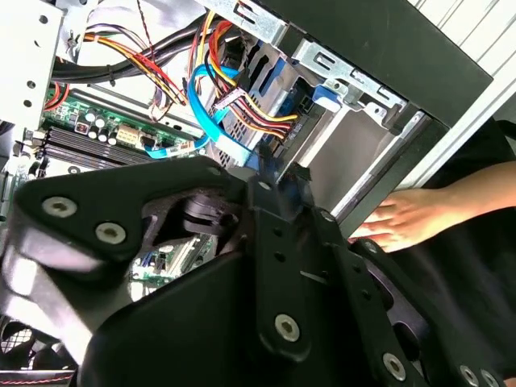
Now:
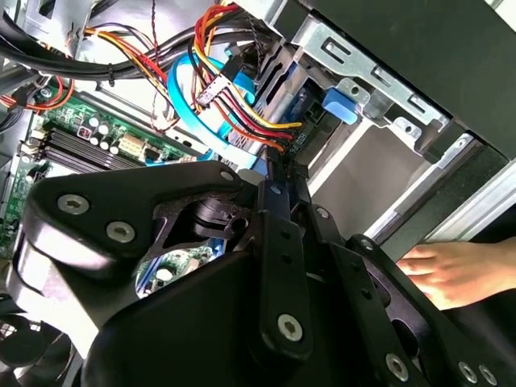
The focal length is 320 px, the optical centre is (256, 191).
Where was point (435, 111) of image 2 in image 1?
[397, 98]
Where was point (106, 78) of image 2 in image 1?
[107, 79]
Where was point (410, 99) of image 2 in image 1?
[379, 91]
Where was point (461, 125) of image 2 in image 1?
[415, 106]
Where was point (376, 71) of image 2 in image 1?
[354, 73]
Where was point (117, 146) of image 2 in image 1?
[114, 137]
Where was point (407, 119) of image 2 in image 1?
[376, 104]
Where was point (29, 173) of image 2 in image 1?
[30, 171]
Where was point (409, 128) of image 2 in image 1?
[377, 110]
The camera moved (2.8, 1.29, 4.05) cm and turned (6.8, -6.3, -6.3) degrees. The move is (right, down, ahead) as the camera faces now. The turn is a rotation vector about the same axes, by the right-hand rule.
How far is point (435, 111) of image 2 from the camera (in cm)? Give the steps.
In image 1: (397, 98)
Lens distortion: small
With the camera's turn undone = (397, 98) rotated by (-6.8, 6.3, 6.3) degrees = (445, 152)
Shift in y = 152 - 111 = 41 px
Pixels from centre = 152 - 191 = -39 px
Depth = (focal length × move down - pixels from centre × move ahead) / shift = (320 × 1.29 - (-39) × 4.05) / 41 = (412.8 - (-157.95)) / 41 = 570.75 / 41 = 13.9 cm
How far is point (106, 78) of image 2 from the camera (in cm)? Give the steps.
In image 1: (107, 79)
Lens distortion: small
With the camera's turn undone = (107, 79) rotated by (-6.8, 6.3, 6.3) degrees = (162, 111)
Shift in x = 162 - 106 = 56 px
Pixels from centre = 162 - 256 = -94 px
Depth = (focal length × move right - pixels from centre × move ahead) / shift = (320 × 2.8 - (-94) × 4.05) / 56 = (896 - (-380.7)) / 56 = 1276.7 / 56 = 22.8 cm
